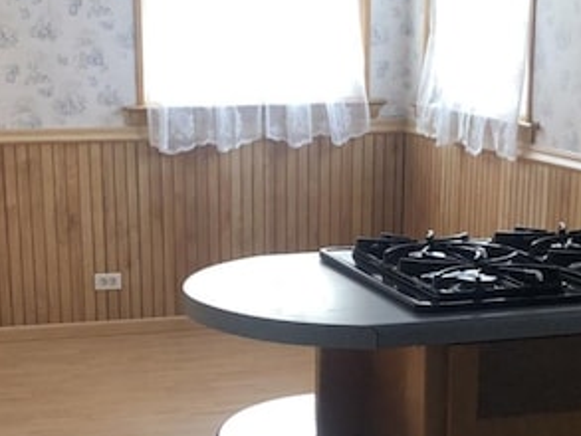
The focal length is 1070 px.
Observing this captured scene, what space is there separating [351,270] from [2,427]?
2.16m

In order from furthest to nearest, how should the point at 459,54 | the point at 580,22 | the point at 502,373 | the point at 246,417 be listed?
the point at 459,54
the point at 580,22
the point at 246,417
the point at 502,373

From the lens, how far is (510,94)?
174 inches

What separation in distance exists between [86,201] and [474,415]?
323cm

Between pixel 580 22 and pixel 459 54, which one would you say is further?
pixel 459 54

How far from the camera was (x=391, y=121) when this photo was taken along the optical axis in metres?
5.38

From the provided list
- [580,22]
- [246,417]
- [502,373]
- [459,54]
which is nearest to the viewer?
[502,373]

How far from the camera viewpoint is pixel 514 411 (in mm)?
2077

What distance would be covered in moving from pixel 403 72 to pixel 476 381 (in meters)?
3.49

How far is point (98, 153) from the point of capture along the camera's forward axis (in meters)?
4.95

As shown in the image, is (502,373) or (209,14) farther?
(209,14)

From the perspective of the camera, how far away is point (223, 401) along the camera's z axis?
13.8ft

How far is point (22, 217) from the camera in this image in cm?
489

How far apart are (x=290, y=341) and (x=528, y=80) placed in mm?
2744

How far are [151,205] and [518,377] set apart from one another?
3.21m

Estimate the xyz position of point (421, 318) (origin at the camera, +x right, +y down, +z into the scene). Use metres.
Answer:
(0.24, 0.18, 1.98)

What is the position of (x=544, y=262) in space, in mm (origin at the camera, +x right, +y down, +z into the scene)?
(544, 95, 2315)

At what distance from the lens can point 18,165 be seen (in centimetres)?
484

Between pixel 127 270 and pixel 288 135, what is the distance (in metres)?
1.00

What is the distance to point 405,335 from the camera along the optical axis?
1.95 meters

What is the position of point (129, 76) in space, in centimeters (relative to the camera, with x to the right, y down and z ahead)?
(-75, -66, 492)

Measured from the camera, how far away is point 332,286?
2.22 metres
